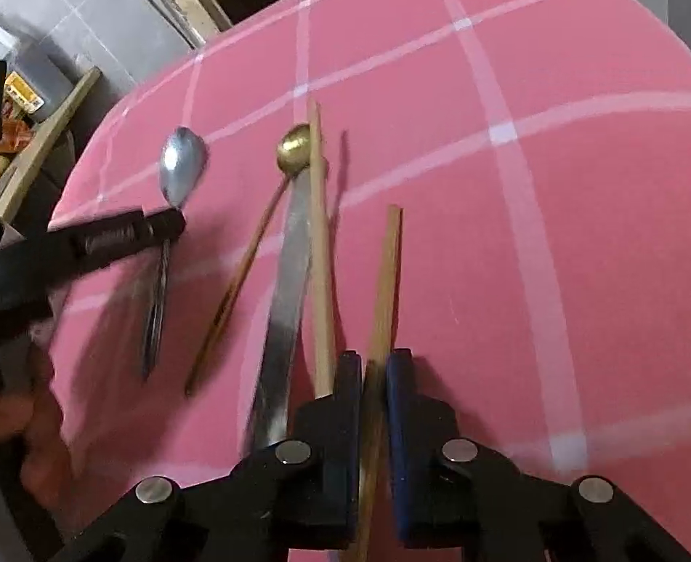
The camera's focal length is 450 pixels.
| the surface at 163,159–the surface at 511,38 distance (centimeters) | 21 |
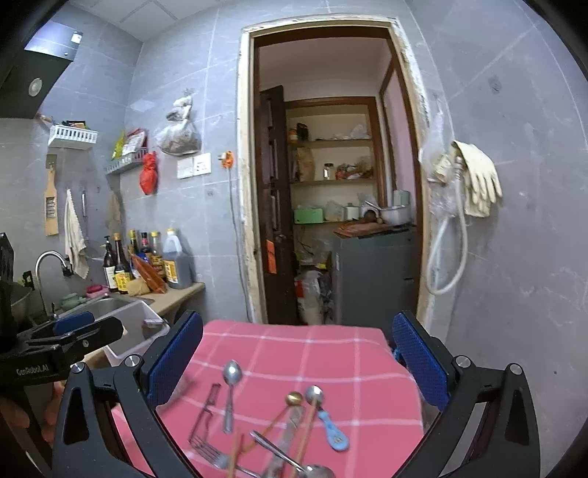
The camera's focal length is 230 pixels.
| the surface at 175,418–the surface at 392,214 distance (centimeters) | 135 |
